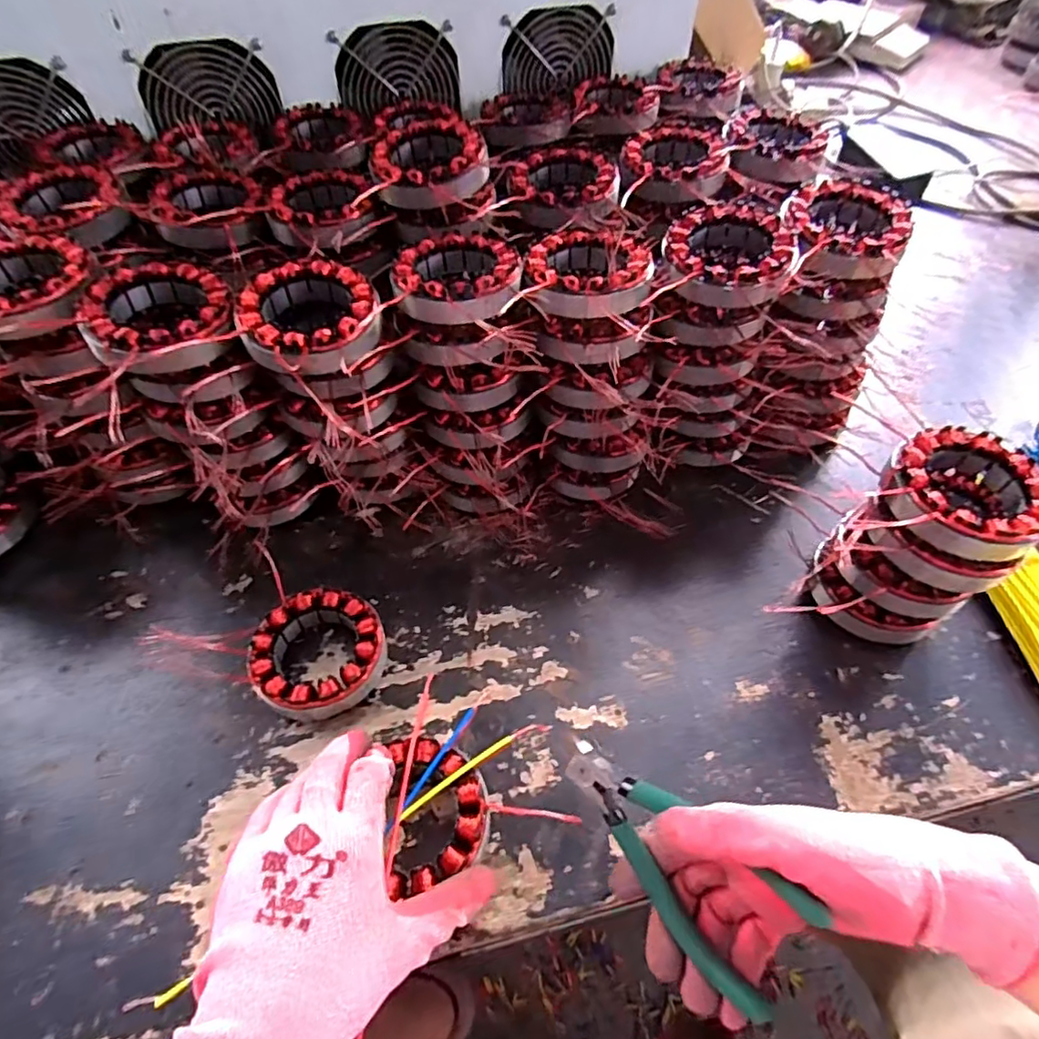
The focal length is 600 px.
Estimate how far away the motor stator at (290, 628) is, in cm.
41.2
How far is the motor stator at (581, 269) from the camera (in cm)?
41.2
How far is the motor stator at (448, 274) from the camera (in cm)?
41.1
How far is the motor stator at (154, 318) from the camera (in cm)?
37.7
